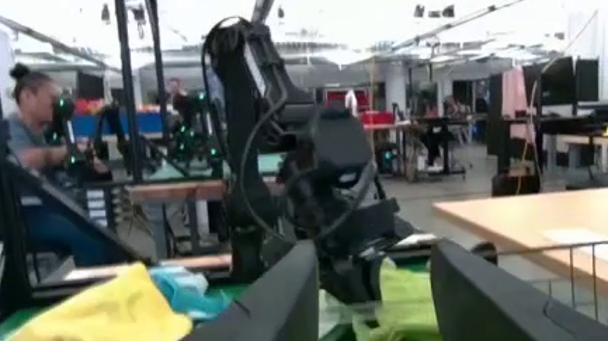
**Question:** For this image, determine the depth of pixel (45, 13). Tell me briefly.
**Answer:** Estimated at 4.9 m.

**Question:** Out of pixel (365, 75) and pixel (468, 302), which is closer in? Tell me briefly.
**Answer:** Pixel (468, 302), I think.

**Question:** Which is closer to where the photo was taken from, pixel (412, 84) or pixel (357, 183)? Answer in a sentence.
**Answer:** I'd say pixel (357, 183).

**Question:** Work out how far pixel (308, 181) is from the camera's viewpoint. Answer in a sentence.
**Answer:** The depth is 0.5 m.

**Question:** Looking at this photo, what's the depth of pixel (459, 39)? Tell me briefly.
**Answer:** Close to 5.5 m.

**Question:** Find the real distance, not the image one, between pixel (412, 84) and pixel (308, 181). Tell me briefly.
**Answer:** Straight line: 5.4 m.

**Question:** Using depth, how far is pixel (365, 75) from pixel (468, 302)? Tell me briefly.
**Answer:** Estimated: 5.6 m.

